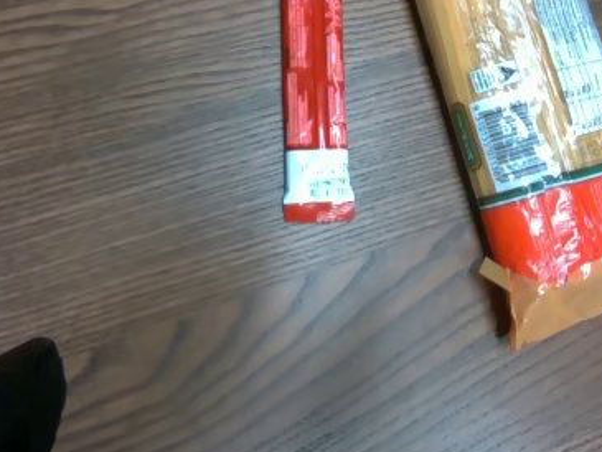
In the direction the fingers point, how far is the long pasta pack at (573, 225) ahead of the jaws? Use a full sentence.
Counting only the direction the gripper points, the long pasta pack at (573, 225) is ahead of the jaw tips by 14.1cm.
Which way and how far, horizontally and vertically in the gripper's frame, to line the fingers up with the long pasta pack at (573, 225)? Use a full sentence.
The alignment correction needed for the long pasta pack at (573, 225) in the tool frame is 10.8cm to the right and 5.4cm down.
